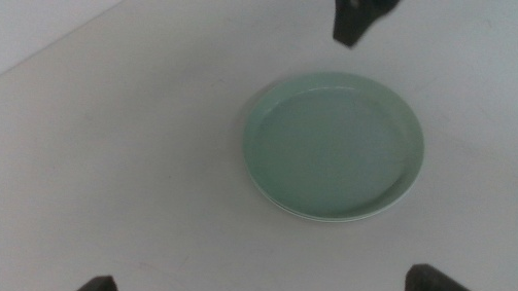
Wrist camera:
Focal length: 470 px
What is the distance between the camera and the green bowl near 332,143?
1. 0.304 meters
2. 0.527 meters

2

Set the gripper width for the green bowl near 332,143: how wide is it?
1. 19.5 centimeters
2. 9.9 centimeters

1

